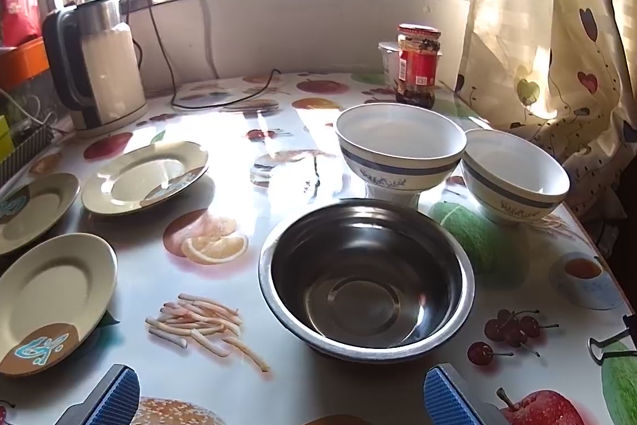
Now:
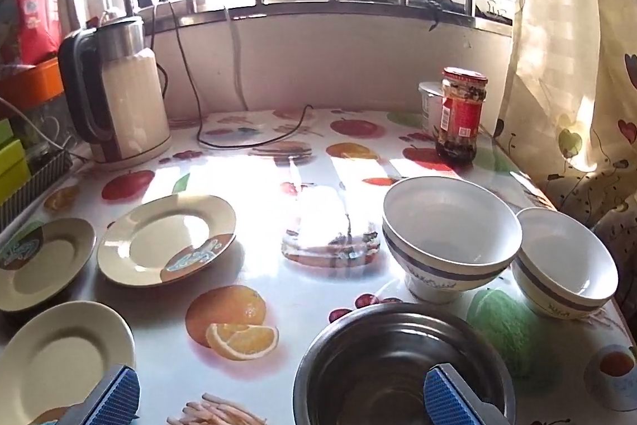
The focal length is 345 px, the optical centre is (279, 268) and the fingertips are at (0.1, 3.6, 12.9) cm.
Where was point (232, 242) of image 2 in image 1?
[204, 173]
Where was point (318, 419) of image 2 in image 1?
[287, 297]
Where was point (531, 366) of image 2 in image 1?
[493, 263]
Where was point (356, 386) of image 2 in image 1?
[322, 274]
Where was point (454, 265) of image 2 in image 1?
[400, 159]
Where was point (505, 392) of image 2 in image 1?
[464, 272]
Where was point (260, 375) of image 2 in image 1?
[232, 274]
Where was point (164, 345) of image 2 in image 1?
[143, 259]
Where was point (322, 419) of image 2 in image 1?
[291, 297]
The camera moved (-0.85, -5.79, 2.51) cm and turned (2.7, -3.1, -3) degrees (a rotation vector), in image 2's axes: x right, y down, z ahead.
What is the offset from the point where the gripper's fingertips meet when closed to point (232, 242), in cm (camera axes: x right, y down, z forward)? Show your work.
In image 1: (204, 173)
Lens distortion: too large to triangulate
Depth by eye: about 30.2 cm
Right of the camera = (x - centre x) * depth / focal length = (232 - 279) * 30.2 / 345 = -4.1 cm
Down from the camera = (y - centre y) * depth / focal length = (242 - 268) * 30.2 / 345 = -2.3 cm
Offset = (right, down, depth) - fingertips = (-4.1, -2.3, 30.2) - (0.1, 3.6, 12.9) = (-4.2, -5.9, 17.3) cm
Between the fingers? no
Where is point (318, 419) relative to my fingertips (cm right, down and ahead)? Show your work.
In image 1: (287, 297)
Lens distortion: too large to triangulate
Depth by eye: about 17.1 cm
Right of the camera: about 2.1 cm
Down from the camera: about 8.1 cm
Offset = (right, down, depth) - fingertips = (2.1, 8.1, 17.1) - (0.1, 3.6, 12.9) = (2.0, 4.5, 4.2) cm
Between the fingers? no
